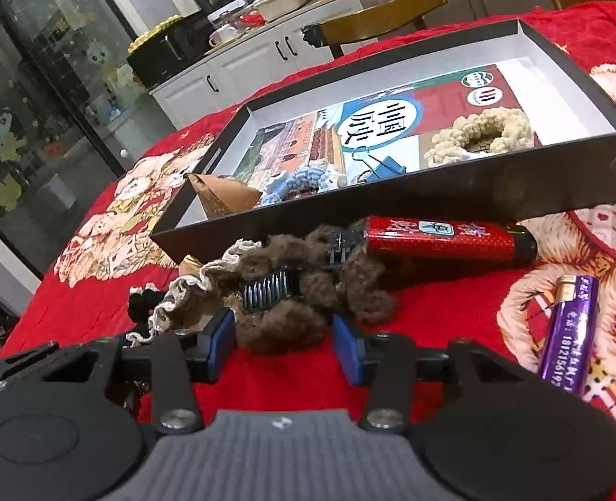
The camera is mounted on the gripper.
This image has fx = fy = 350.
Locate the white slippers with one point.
not found
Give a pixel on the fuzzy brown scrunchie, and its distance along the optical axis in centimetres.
[287, 329], 15 centimetres
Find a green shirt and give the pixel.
no green shirt in view
